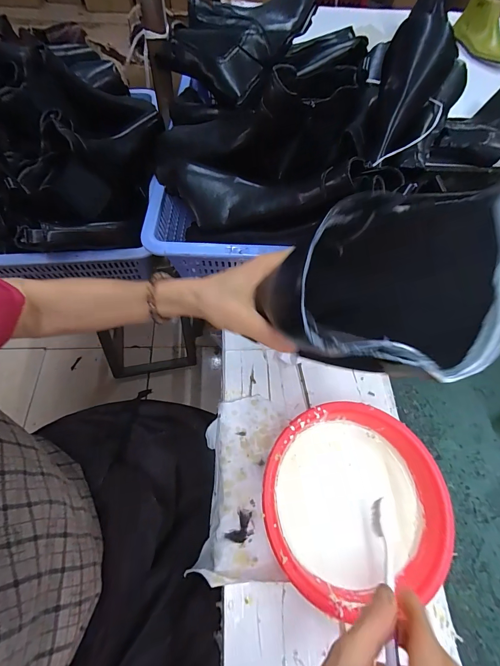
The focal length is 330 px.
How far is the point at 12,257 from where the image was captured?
47.2 cm

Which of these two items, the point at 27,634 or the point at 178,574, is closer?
the point at 27,634

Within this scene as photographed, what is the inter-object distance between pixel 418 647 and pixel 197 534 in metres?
0.311

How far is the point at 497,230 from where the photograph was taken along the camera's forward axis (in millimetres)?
257

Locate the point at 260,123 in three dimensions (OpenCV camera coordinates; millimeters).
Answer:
(12, -248, 355)

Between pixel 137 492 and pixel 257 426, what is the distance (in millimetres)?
184

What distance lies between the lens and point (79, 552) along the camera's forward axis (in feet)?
0.925

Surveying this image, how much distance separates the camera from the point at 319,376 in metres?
0.485

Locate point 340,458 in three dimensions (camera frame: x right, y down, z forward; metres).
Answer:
(0.112, 0.150, 0.421)

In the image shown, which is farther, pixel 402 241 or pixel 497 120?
pixel 497 120

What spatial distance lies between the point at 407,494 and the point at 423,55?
1.785 ft

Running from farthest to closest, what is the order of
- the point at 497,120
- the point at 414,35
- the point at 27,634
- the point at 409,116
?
the point at 497,120 → the point at 409,116 → the point at 414,35 → the point at 27,634

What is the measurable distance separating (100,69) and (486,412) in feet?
2.748

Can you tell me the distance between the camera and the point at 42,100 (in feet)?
1.373

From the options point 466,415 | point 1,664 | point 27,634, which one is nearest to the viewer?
point 1,664

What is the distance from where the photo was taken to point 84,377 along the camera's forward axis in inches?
48.49

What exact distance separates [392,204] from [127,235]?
0.400 metres

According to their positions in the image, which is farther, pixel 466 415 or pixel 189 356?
pixel 189 356

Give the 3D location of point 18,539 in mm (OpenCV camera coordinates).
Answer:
(-150, 131, 228)

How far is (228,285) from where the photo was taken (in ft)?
0.970

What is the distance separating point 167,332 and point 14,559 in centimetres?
111.8

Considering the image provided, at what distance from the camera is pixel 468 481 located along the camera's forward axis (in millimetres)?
477

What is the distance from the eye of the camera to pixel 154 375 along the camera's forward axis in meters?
1.247
